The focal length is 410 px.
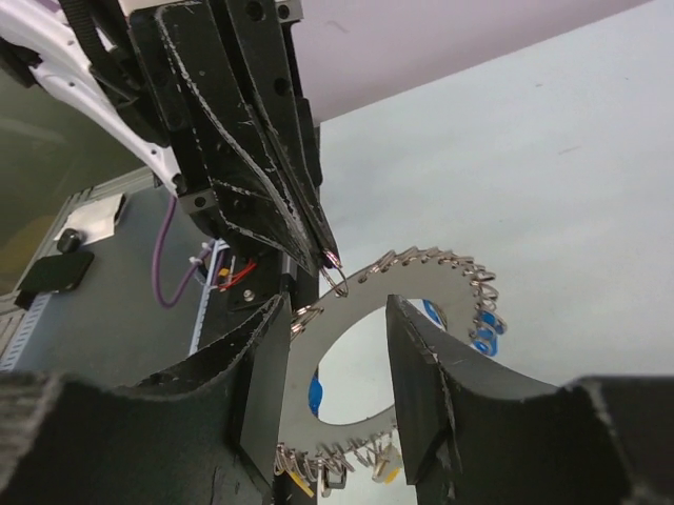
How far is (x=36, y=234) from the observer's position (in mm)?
977

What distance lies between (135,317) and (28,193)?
0.613 m

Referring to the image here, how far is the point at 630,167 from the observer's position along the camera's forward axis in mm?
428

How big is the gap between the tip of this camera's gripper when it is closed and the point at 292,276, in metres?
0.379

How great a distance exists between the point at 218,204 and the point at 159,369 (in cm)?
37.4

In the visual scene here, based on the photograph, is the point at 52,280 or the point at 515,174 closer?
the point at 515,174

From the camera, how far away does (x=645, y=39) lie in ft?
1.751

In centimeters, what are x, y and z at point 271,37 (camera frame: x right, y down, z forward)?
(-3.1, -9.5, 17.8)

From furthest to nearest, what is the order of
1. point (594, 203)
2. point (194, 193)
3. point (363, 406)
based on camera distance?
point (594, 203) → point (363, 406) → point (194, 193)

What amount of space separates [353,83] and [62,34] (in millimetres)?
451

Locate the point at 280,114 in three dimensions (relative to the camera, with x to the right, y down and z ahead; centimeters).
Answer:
(-2.6, -6.1, 17.7)

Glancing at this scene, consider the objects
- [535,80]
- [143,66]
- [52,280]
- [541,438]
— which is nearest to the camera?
[541,438]

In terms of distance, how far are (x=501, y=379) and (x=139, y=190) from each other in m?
0.880

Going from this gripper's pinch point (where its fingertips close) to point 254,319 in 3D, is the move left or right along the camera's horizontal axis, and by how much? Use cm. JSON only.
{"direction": "left", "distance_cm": 2.3}

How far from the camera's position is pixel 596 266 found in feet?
1.240

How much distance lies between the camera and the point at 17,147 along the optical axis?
34.65 inches

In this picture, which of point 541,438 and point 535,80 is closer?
point 541,438

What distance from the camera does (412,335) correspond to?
0.102m

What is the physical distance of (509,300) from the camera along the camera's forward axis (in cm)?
39.1

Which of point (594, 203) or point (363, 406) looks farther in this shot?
point (594, 203)

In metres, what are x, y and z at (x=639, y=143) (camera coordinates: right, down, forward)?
(0.323, -0.121, 0.441)

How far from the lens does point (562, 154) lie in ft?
1.550

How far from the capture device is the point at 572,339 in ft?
1.142

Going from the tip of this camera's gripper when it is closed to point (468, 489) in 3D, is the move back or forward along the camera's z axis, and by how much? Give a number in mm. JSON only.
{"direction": "back", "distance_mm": 84}

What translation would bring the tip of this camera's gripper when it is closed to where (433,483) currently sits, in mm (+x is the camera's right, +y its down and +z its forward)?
(19, 28, -70)

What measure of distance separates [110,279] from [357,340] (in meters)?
0.467

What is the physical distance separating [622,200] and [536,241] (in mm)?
94
